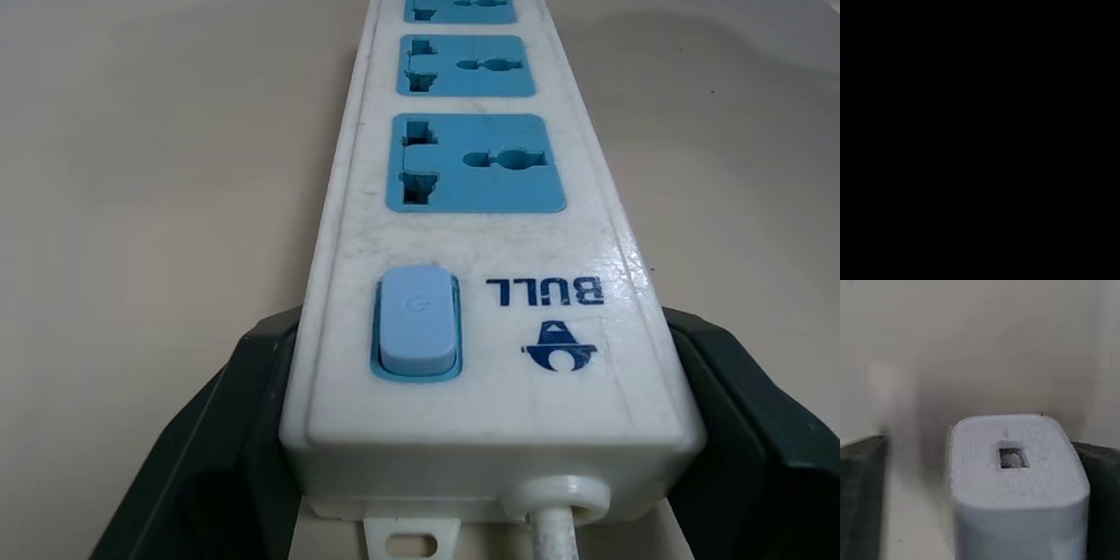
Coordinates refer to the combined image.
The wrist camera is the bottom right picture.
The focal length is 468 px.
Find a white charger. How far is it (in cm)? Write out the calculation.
Location: (1016, 514)
Opposite edges: (955, 548), (1086, 542)
Size in the image = √((1086 - 955)² + (548 - 542)²) = 131 px
Physical size ≈ 2.3 cm
Depth = focal length × physical size / size in the image = 468 × 2.3 / 131 = 8.2 cm
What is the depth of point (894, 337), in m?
0.10
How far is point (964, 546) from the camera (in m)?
0.08
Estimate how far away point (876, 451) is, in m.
0.09
